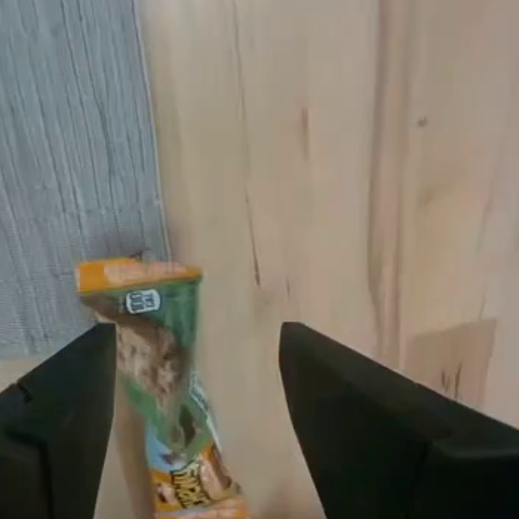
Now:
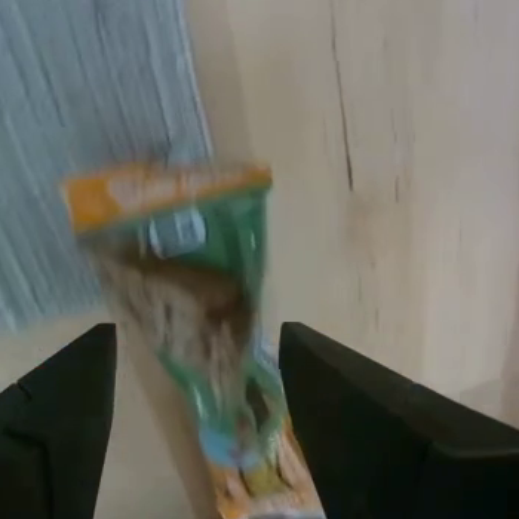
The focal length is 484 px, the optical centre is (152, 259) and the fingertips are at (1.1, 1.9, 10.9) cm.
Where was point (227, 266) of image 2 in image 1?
[172, 326]
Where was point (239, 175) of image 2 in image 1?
[183, 270]
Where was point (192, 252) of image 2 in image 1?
[150, 314]
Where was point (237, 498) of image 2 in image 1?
[168, 500]
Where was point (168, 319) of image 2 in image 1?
[132, 356]
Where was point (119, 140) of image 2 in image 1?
[114, 244]
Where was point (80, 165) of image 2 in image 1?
[89, 256]
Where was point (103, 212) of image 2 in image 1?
[99, 283]
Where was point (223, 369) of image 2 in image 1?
[165, 395]
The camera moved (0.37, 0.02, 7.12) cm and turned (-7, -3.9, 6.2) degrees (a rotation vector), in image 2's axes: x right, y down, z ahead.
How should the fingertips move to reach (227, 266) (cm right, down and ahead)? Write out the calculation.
Match in image 1: (172, 326)
Lens distortion: small
Corrected for the turn = (172, 326) rotated by (7, 3.9, -6.2) degrees = (209, 262)
Disparity in x = 209 - 227 = -18 px
Pixels from centre = 209 - 152 = 57 px
Depth = (focal length · move right - pixels from centre · move ahead) / disparity = (484 · 0.37 - 57 · 7.12) / (-18) = (179.08 - 405.84) / (-18) = -226.76 / (-18) = 12.6 cm
Right of the camera = (x - centre x) · depth / focal length = (227 - 152) · 12.6 / 484 = 2.0 cm
Down from the camera = (y - centre y) · depth / focal length = (266 - 259) · 12.6 / 484 = 0.2 cm
Offset = (right, down, depth) - fingertips = (2.0, 0.2, 12.6) - (1.1, 1.9, 10.9) = (0.9, -1.7, 1.7) cm
If I closed now, would that point be between the fingertips? no
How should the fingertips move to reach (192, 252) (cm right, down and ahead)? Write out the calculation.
Match in image 1: (150, 314)
Lens distortion: small
Corrected for the turn = (150, 314) rotated by (7, 3.9, -6.2) degrees = (186, 253)
Disparity in x = 186 - 192 = -6 px, too small to triangulate
Depth by eye ≈ 11.6 cm
Right of the camera = (x - centre x) · depth / focal length = (192 - 152) · 11.6 / 484 = 1.0 cm
Down from the camera = (y - centre y) · depth / focal length = (252 - 259) · 11.6 / 484 = -0.2 cm
Offset = (right, down, depth) - fingertips = (1.0, -0.2, 11.6) - (1.1, 1.9, 10.9) = (-0.1, -2.1, 0.7) cm
If I closed now, would that point be between the fingertips? maybe
